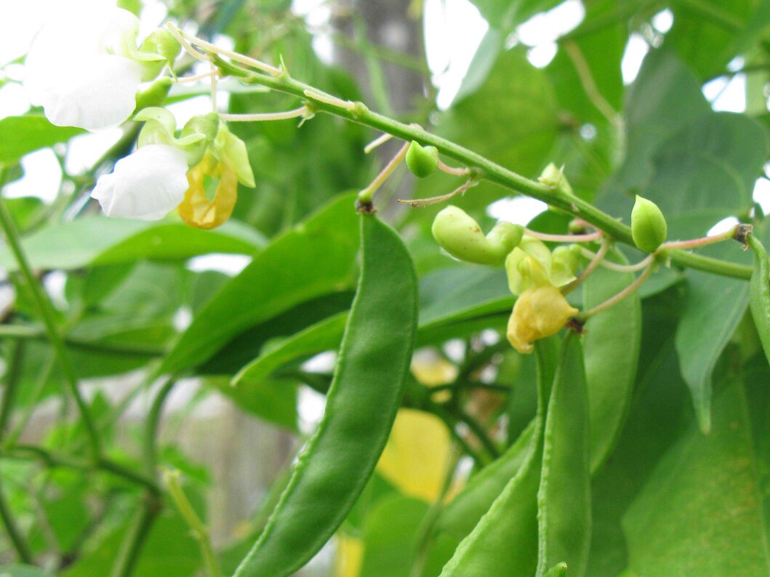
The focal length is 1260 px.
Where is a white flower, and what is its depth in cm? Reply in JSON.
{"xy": [85, 70], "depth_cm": 23.2}
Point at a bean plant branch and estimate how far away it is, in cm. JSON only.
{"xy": [515, 183], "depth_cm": 23.6}
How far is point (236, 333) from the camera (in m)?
0.357
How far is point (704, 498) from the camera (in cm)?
27.2
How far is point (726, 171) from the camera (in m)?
0.331
